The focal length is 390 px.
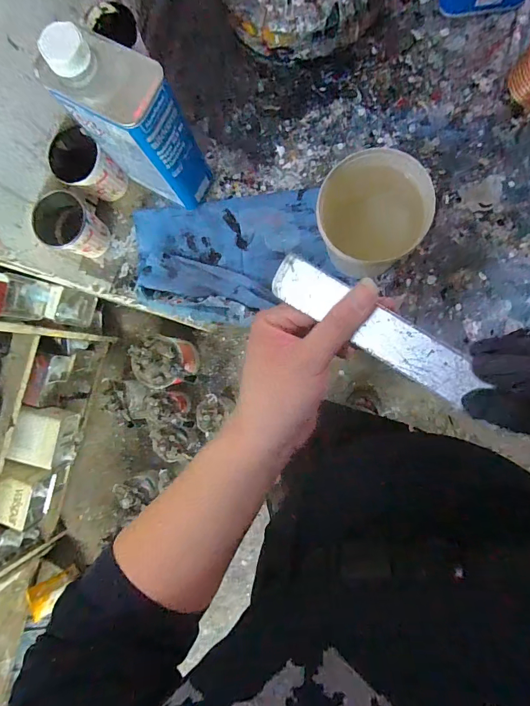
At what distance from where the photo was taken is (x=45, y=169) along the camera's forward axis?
470 millimetres

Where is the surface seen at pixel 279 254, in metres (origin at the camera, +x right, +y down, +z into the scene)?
(0.019, -0.128, 0.508)

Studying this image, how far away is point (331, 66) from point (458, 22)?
156 mm

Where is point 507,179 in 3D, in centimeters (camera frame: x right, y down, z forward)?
(29.0, -20.8, 46.7)

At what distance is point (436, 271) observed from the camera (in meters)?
0.48

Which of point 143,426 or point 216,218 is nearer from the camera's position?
point 216,218

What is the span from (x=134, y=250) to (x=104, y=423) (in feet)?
3.56

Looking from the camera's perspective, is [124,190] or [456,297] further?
[124,190]

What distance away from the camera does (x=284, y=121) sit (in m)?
0.51

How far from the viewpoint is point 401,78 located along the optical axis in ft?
1.58

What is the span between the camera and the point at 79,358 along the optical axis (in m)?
1.29

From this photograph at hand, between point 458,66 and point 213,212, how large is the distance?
348 mm

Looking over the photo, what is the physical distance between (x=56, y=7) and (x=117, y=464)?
53.92 inches

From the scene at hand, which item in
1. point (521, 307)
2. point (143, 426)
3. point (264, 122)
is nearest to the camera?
point (521, 307)

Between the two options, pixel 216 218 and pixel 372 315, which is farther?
pixel 216 218

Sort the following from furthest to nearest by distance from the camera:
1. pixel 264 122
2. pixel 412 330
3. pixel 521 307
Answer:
pixel 264 122
pixel 521 307
pixel 412 330

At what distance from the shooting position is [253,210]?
1.693ft

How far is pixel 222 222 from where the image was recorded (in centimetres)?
51.9

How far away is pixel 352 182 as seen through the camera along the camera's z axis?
45.5cm

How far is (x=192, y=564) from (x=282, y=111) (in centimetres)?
52.9

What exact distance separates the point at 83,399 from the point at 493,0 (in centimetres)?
140.2

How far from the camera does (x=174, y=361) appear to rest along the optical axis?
1.26m

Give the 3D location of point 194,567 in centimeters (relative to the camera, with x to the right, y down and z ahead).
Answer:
(-5.9, 18.1, 32.8)
